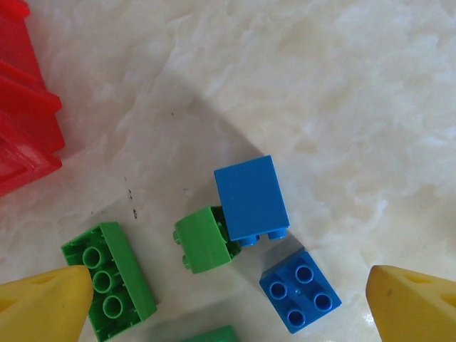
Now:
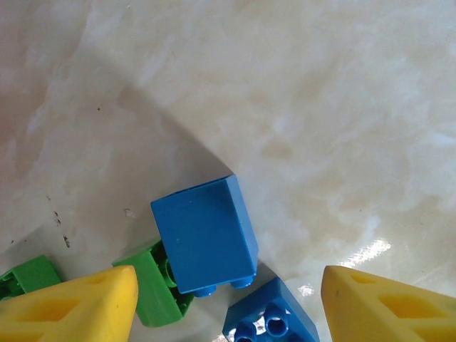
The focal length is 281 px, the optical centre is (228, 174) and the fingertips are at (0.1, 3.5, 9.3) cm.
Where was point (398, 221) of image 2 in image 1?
[402, 204]
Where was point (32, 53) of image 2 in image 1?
[128, 75]
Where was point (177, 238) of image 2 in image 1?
[232, 197]
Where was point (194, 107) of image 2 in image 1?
[244, 114]
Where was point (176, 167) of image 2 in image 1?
[227, 157]
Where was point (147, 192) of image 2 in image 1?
[203, 176]
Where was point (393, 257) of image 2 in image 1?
[400, 234]
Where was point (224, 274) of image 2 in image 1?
[266, 224]
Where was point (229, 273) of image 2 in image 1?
[269, 223]
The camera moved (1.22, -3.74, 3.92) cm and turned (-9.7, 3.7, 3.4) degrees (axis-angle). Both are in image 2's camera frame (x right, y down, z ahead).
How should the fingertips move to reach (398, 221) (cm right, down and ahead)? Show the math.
In image 1: (402, 204)
Lens distortion: small
Corrected for the turn = (402, 204) rotated by (9.7, -3.7, -3.4) degrees = (378, 147)
Disparity in y = 147 − 221 = -74 px
Pixels from centre = 147 − 174 = -27 px
Depth = (focal length × move down − pixels from centre × move ahead) ÷ disparity = (281 × (-3.74) − (-27) × 3.92) ÷ (-74) = (-1050.94 − (-105.84)) ÷ (-74) = -945.1 ÷ (-74) = 12.8 cm
Right of the camera ≈ 7.9 cm
Down from the camera ≈ 2.2 cm
Offset = (right, down, depth) − fingertips = (7.9, 2.2, 12.8) − (0.1, 3.5, 9.3) = (7.8, -1.3, 3.5) cm
Is that point where the fingertips would close? no
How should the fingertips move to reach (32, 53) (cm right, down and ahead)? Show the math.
In image 1: (128, 75)
Lens distortion: small
Corrected for the turn = (128, 75) rotated by (9.7, -3.7, -3.4) degrees = (90, 21)
Disparity in x = 90 − 32 = 58 px
Pixels from centre = 90 − 228 = -138 px
Depth = (focal length × move right − pixels from centre × move ahead) ÷ disparity = (281 × 1.22 − (-138) × 3.92) ÷ 58 = (342.82 − (-540.96)) ÷ 58 = 883.78 ÷ 58 = 15.2 cm
Right of the camera = (x − centre x) × depth ÷ focal length = (32 − 228) × 15.2 ÷ 281 = -10.6 cm
Down from the camera = (y − centre y) × depth ÷ focal length = (53 − 174) × 15.2 ÷ 281 = -6.5 cm
Offset = (right, down, depth) − fingertips = (-10.6, -6.5, 15.2) − (0.1, 3.5, 9.3) = (-10.7, -10.0, 5.9) cm
Is that point where the fingertips would close? no
